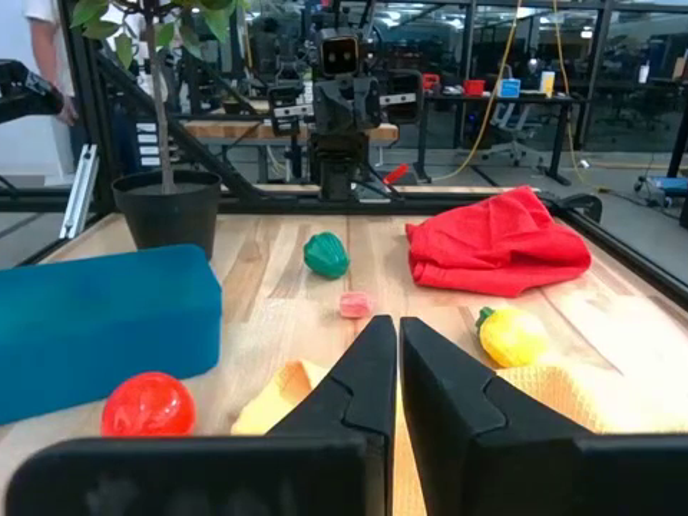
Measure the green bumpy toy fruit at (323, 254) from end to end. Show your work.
Real size: about 5.1 cm
Edges: (315, 237), (336, 278)
Size in pixels = sqrt((336 - 315)^2 + (278 - 237)^2) = 46 px
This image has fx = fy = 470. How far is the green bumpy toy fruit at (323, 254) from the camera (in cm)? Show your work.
Distance from the camera = focal length * real size / size in pixels = 470 * 5.1 / 46 = 52.1 cm
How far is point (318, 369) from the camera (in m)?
0.34
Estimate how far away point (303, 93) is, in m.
0.57
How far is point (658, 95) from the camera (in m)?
4.70
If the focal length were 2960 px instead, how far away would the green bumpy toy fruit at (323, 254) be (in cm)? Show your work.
Distance from the camera = focal length * real size / size in pixels = 2960 * 5.1 / 46 = 328.2 cm
